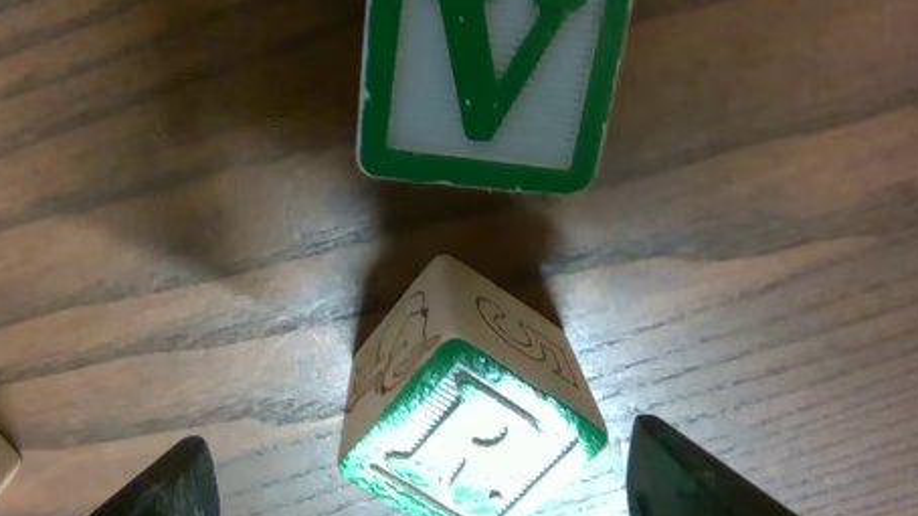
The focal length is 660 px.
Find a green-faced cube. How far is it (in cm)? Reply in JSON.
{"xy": [474, 419], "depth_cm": 9.3}
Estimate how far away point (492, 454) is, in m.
0.095
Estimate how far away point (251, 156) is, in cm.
11.1
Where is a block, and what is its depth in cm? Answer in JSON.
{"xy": [500, 1], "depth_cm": 7.4}
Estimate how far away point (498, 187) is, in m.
0.082
